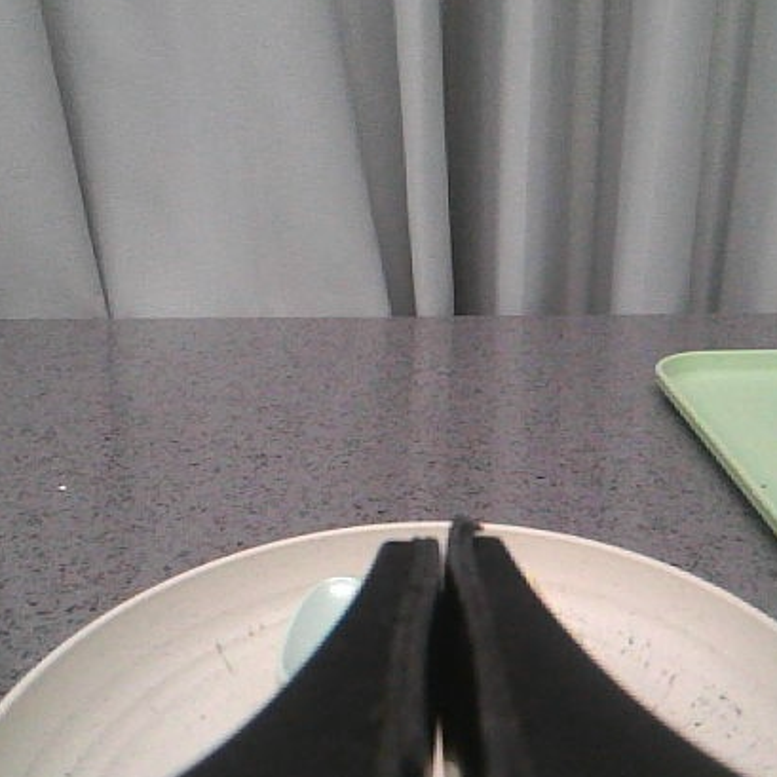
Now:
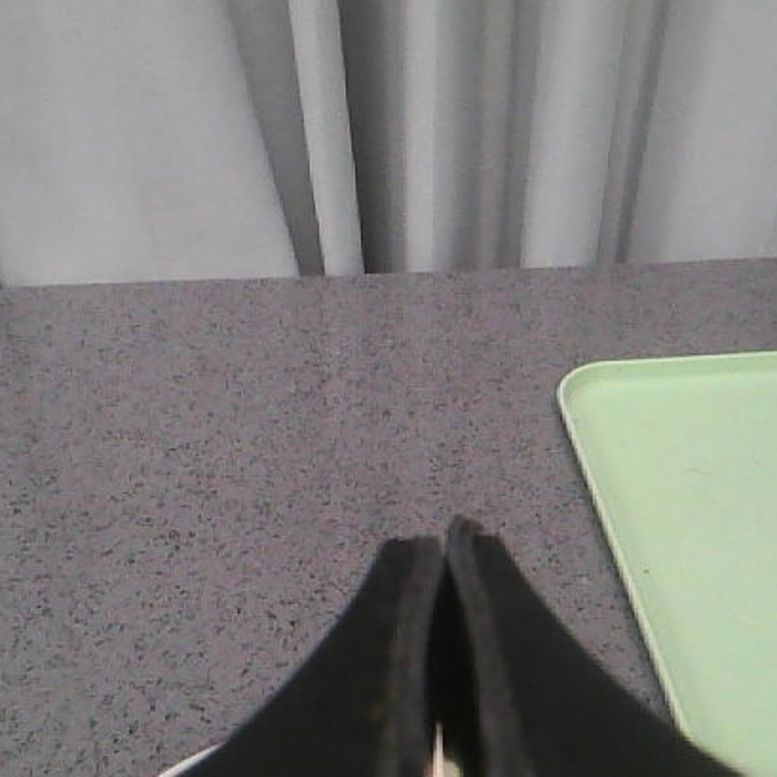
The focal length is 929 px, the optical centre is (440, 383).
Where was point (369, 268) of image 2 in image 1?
[461, 313]
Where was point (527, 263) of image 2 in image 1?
[618, 310]
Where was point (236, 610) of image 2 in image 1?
[326, 509]
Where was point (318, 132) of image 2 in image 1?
[418, 168]
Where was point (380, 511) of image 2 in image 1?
[476, 452]
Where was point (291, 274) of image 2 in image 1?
[385, 315]
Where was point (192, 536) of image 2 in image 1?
[282, 462]
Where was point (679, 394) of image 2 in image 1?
out of view
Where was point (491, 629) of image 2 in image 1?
on the gripper
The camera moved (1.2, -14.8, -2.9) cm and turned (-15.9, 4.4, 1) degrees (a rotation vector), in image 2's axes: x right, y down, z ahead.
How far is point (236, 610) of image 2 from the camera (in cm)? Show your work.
Match in image 1: (326, 509)
Lens distortion: small
With the camera's turn undone = (326, 509) rotated by (15.9, -4.4, -1) degrees = (252, 252)
Disparity in y = 252 - 610 = -358 px
Pixels from centre = 252 - 383 = -131 px
Depth = (focal length * move down - pixels from centre * move ahead) / disparity = (929 * (-14.8) - (-131) * (-2.9)) / (-358) = (-13749.2 - 379.9) / (-358) = -14129.1 / (-358) = 39.5 cm
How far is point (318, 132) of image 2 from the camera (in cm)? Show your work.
Match in image 1: (418, 168)
Lens distortion: small
With the camera's turn undone = (418, 168) rotated by (15.9, -4.4, -1) degrees = (333, -132)
Disparity in y = -132 - 132 = -264 px
Pixels from centre = -132 - 383 = -515 px
Depth = (focal length * move down - pixels from centre * move ahead) / disparity = (929 * (-14.8) - (-515) * (-2.9)) / (-264) = (-13749.2 - 1493.5) / (-264) = -15242.7 / (-264) = 57.7 cm
